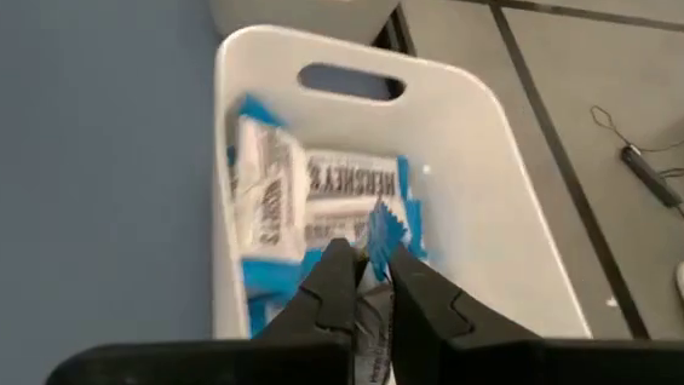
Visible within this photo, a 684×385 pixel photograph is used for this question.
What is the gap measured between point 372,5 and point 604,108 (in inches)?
68.13

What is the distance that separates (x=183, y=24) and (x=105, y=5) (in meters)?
0.049

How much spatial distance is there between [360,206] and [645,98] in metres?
2.067

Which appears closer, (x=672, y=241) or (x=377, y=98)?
(x=377, y=98)

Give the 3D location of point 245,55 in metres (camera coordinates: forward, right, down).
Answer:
(0.167, -0.042, -0.059)

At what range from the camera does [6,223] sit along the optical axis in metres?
0.181

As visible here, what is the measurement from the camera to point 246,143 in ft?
0.625

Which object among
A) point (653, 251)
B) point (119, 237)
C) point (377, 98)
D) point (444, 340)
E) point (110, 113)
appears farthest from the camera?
point (653, 251)

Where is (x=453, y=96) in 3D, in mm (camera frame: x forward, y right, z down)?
(192, 54, -47)

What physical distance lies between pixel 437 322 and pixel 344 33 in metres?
0.257

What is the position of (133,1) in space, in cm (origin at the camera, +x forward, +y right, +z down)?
(25.7, -14.0, -12.8)

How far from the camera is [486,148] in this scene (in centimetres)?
18.9

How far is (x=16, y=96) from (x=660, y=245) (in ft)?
5.869

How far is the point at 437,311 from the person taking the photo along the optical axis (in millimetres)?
68

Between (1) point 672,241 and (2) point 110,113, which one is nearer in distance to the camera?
(2) point 110,113

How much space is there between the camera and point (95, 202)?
0.643 ft

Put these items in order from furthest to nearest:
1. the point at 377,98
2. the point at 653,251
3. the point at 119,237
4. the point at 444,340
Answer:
the point at 653,251, the point at 377,98, the point at 119,237, the point at 444,340

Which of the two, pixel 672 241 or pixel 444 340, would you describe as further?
pixel 672 241

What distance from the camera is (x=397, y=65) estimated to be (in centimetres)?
18.8

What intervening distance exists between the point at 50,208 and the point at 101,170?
0.098 feet

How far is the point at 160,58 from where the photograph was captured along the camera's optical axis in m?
0.244

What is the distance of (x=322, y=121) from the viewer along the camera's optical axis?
21.3cm

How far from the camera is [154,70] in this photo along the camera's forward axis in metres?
0.239
